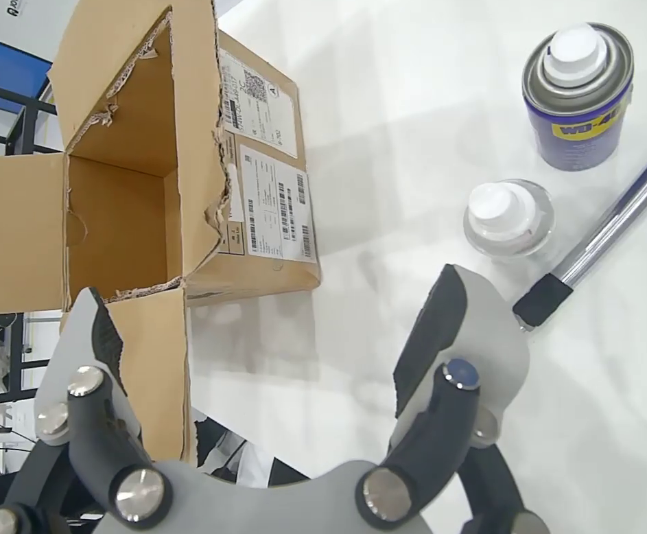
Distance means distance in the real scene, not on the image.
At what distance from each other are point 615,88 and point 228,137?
24.0 cm

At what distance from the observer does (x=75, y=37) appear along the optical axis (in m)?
0.355

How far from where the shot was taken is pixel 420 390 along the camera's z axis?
3.18 inches

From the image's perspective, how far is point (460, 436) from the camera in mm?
71

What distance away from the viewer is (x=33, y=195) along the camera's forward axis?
1.314ft

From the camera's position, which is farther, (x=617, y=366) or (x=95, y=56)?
(x=95, y=56)

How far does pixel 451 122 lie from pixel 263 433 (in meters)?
0.378

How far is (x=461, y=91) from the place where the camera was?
0.886 feet

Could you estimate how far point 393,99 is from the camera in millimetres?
304

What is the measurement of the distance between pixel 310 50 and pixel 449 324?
0.378 meters

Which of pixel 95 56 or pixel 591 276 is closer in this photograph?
pixel 591 276

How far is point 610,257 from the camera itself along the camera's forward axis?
8.65 inches

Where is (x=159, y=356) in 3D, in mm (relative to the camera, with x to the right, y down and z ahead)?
(-127, 71, 245)

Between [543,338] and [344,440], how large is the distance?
0.198 m

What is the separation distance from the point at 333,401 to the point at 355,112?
28.7 centimetres

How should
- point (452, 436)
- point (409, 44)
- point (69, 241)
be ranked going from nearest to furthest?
point (452, 436)
point (409, 44)
point (69, 241)

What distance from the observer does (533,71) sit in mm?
159

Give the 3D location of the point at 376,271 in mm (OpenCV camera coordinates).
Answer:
(46, 6, 314)

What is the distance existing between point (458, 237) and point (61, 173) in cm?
50.7

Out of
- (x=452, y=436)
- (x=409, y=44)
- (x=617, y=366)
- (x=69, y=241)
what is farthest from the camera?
(x=69, y=241)

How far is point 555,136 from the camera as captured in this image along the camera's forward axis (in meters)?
0.182

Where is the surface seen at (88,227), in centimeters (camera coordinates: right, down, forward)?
(-33.7, -5.3, 43.1)

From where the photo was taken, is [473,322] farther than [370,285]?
No
